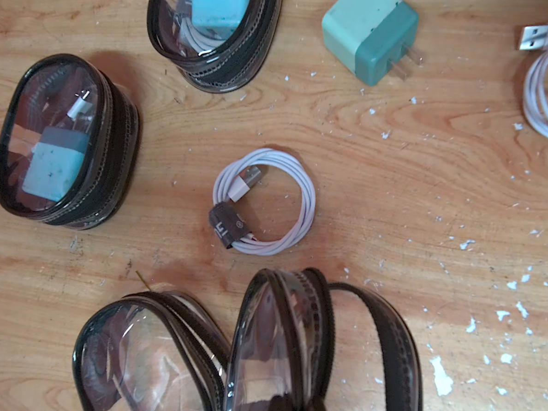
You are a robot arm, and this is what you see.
the teal plug measured width:
5.0cm
